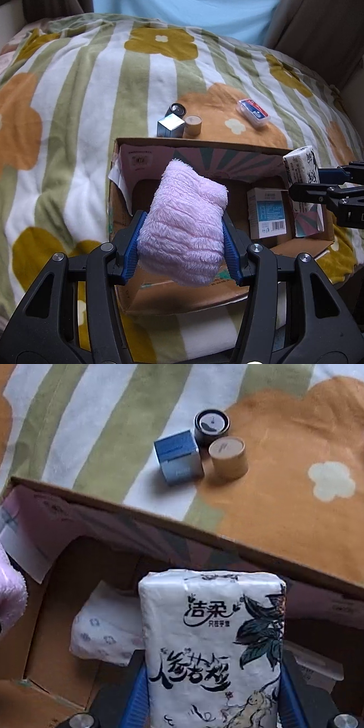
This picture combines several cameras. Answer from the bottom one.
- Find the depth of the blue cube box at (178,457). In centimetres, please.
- 26.1 centimetres.
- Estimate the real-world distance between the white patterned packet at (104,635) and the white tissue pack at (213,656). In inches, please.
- 5.7 inches.
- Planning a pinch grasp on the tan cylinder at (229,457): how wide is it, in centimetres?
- 3.0 centimetres.
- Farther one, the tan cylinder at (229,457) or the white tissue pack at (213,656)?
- The tan cylinder.
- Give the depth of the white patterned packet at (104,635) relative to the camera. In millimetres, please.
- 222 millimetres.
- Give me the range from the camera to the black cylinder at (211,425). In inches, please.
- 10.8 inches.
